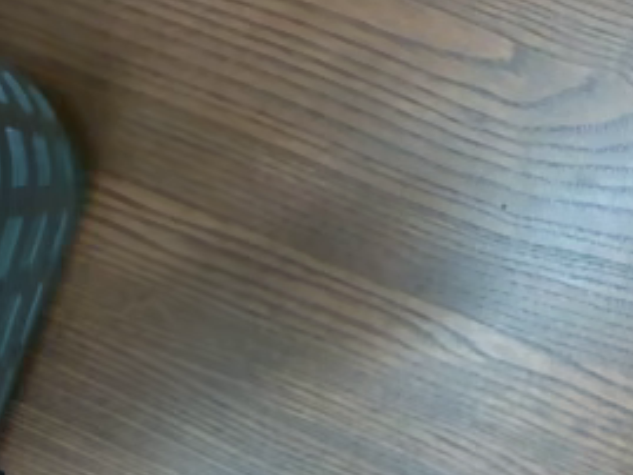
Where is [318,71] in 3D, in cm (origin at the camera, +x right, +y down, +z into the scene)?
(0.2, -7.4, 34.2)

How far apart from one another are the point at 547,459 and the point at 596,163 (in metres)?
0.138

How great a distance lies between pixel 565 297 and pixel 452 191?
0.070 meters

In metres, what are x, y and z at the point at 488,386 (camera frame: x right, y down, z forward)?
(0.079, 0.068, 0.344)

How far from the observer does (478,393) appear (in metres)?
0.345

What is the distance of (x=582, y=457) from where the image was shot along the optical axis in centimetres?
34.2

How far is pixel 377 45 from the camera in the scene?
338mm

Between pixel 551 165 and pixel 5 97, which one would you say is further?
pixel 551 165

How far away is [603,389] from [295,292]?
14.7 cm

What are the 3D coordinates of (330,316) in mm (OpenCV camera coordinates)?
(7, 36, 350)

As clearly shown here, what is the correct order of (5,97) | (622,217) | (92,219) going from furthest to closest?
(92,219) > (622,217) > (5,97)

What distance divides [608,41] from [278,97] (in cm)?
14.9

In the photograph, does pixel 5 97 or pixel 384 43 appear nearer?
pixel 5 97

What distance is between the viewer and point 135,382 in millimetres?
363

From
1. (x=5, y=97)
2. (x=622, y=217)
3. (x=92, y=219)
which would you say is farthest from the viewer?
(x=92, y=219)

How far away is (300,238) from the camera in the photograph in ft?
1.144

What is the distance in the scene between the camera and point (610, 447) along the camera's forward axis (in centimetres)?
34.0

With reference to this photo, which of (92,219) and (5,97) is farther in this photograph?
(92,219)

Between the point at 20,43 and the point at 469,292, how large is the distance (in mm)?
230

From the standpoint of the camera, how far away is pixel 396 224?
1.126 ft

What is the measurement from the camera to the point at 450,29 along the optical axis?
0.334 m

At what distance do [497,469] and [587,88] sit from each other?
178 mm

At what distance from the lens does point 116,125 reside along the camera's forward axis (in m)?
0.354
